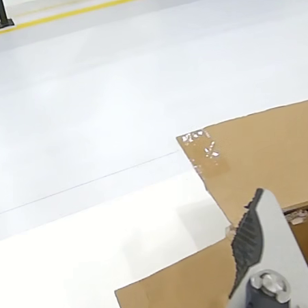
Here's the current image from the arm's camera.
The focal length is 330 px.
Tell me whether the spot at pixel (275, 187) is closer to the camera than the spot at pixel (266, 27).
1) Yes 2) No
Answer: 1)
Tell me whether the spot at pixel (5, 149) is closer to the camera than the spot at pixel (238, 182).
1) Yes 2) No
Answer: 2)
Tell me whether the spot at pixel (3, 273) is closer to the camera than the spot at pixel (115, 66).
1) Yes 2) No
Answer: 1)
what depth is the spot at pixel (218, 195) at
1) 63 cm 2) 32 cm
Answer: 2)
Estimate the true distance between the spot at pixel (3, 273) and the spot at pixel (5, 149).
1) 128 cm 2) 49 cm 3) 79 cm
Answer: 1)
